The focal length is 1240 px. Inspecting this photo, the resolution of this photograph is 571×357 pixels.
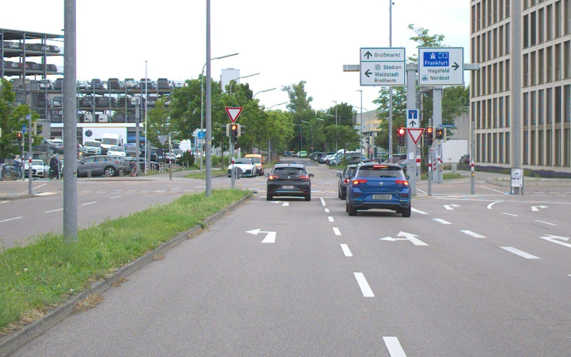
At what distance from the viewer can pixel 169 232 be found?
878 inches

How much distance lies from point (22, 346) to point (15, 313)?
556 mm

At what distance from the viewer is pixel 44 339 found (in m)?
10.3

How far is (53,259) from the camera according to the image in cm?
1577

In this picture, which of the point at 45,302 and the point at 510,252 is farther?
the point at 510,252

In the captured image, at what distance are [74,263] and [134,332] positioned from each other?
439 cm

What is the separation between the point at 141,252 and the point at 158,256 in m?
0.50

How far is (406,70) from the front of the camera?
185ft

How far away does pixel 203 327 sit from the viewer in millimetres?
11264

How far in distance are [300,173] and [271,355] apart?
37881 millimetres

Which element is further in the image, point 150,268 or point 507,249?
point 507,249

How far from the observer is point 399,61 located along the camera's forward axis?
56494mm

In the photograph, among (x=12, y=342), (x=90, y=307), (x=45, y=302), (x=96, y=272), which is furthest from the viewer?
(x=96, y=272)

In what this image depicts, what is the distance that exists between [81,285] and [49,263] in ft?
8.06

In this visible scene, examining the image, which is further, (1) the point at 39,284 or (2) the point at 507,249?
(2) the point at 507,249

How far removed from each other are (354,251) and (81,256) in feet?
22.0

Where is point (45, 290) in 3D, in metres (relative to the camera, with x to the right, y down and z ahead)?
(-2.41, 1.12, 12.52)

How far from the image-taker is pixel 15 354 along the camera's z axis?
9.26 meters

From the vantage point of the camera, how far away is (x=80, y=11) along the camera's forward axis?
1721cm

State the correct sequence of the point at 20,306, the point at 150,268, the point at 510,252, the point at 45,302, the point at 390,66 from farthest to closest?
1. the point at 390,66
2. the point at 510,252
3. the point at 150,268
4. the point at 45,302
5. the point at 20,306

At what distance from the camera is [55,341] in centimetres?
1029

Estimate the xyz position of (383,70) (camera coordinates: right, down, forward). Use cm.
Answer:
(445, -490, 5648)

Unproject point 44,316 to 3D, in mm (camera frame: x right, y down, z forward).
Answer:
(-2082, 1189, 10740)
